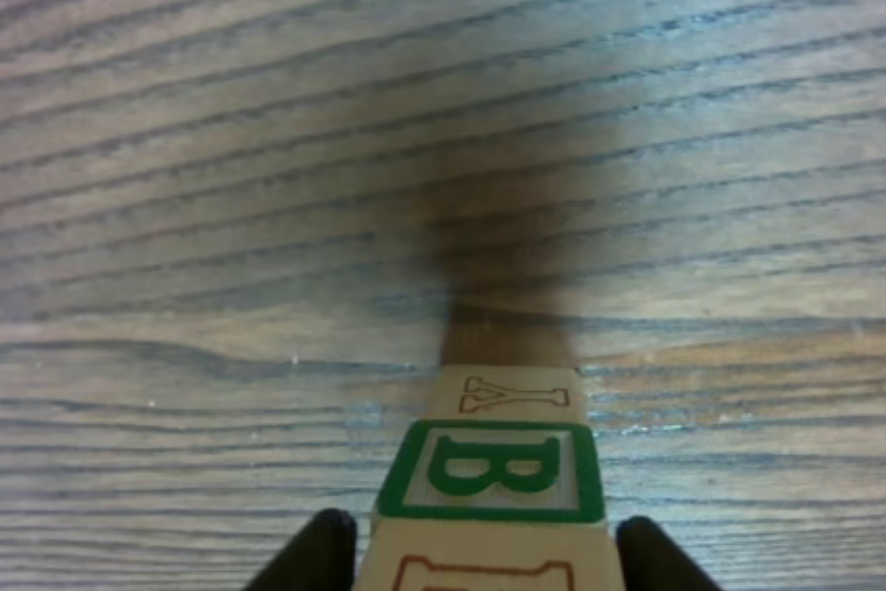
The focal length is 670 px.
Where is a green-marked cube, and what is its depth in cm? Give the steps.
Pixel: (476, 470)
Edge pixels: (392, 467), (598, 474)
Size in the image = √((598 - 392)² + (474 - 467)²) = 206 px
Physical size ≈ 3.0 cm
Depth = focal length · physical size / size in the image = 670 · 3.0 / 206 = 9.8 cm
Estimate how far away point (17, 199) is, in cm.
13.6
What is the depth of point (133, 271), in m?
0.14
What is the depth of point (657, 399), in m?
0.14
